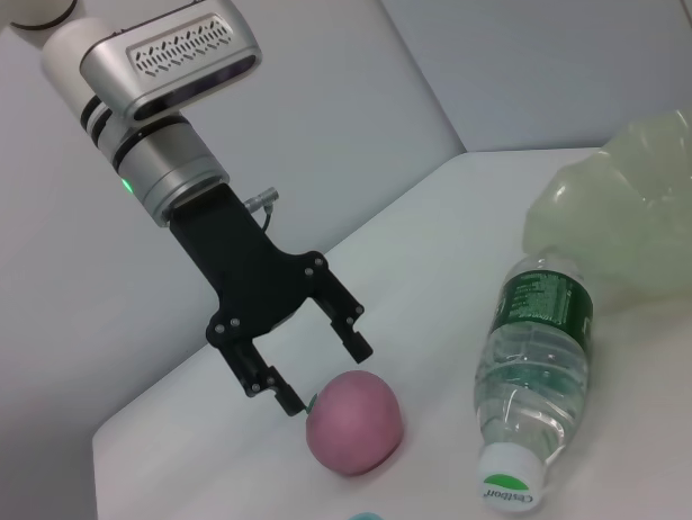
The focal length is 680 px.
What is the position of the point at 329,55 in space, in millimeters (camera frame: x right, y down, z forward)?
(-21, -261, 874)

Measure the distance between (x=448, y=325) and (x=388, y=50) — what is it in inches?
18.46

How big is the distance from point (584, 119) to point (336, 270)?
32.4 centimetres

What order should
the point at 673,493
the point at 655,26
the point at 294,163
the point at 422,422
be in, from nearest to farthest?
the point at 673,493
the point at 422,422
the point at 655,26
the point at 294,163

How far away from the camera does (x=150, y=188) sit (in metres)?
0.417

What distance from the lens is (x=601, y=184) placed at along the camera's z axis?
0.537 metres

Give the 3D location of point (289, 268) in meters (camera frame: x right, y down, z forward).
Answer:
(-0.037, 0.006, 0.444)

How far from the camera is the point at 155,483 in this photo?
0.617 metres

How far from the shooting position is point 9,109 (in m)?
0.768

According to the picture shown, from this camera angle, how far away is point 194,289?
0.872 metres

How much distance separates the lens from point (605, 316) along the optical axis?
17.93 inches

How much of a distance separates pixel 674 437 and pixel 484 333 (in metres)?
0.193

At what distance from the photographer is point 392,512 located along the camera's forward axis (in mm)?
410

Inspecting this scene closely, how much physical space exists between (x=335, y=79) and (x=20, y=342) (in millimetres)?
495

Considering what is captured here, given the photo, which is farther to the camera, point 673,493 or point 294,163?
point 294,163

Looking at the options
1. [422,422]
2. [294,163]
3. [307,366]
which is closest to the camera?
[422,422]

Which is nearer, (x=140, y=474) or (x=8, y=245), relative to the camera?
(x=140, y=474)

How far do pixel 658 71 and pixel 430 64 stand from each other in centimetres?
34.3

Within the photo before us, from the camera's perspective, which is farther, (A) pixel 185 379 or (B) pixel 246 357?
(A) pixel 185 379

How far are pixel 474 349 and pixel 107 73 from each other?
0.313 metres

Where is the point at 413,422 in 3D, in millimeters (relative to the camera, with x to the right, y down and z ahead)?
(47, 114, 475)

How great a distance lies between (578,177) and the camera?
1.776ft

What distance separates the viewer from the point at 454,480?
15.90 inches
